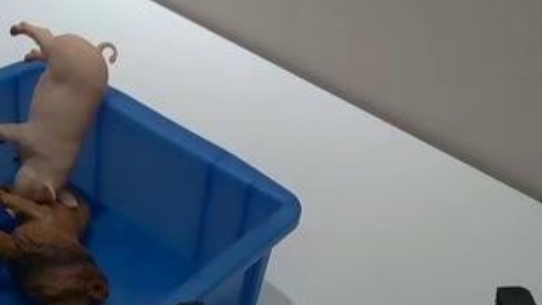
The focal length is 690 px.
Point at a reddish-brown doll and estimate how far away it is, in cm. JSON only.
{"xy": [49, 260], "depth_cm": 31.3}
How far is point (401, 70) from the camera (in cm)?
53.9
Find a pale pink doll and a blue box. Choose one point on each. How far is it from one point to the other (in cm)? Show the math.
Pale pink doll: at (60, 107), depth ≈ 33.8 cm
Blue box: at (216, 178), depth ≈ 34.0 cm
Gap across the image ≈ 8.5 cm
Depth gap = 34.0 - 33.8 = 0.2 cm
Total distance = √(gap across the image² + depth gap²) = √(8.5² + 0.2²) = 8.5 cm
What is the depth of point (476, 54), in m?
0.501
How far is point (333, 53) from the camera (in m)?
0.565
